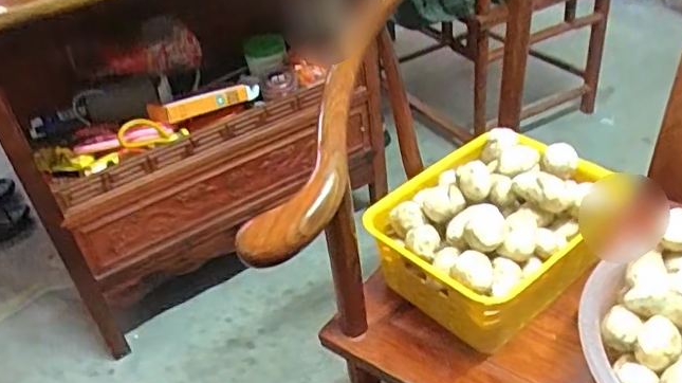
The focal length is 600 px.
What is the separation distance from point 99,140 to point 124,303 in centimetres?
31.3

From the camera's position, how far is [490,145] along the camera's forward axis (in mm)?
739

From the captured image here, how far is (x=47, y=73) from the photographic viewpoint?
104.8cm

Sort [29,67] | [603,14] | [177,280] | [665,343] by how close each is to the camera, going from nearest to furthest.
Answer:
[665,343]
[29,67]
[177,280]
[603,14]

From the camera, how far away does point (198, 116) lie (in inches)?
43.67

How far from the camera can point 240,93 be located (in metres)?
1.152

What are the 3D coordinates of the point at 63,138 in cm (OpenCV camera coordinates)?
(-53.2, -10.3, 115.6)

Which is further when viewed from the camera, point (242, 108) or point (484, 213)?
point (242, 108)

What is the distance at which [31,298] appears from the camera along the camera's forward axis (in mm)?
1338

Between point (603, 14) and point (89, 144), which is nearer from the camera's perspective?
point (89, 144)

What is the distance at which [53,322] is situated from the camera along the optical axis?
1.282 meters

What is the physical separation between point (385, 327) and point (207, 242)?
56.2 cm

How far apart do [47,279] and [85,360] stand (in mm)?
277

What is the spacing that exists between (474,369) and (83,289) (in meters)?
0.790

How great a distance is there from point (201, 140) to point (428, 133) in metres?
0.684

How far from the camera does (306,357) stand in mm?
1115

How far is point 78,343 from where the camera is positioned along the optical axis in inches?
47.54

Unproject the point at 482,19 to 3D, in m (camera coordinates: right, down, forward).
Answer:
(0.303, -0.367, 1.282)

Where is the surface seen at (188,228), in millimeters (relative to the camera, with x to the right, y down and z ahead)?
(-285, 68, 1124)

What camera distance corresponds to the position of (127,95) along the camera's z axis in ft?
3.834

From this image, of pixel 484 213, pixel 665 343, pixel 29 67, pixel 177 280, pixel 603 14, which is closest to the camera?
pixel 665 343

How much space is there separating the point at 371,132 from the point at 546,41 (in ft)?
1.723

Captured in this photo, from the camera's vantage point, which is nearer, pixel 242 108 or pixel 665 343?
pixel 665 343
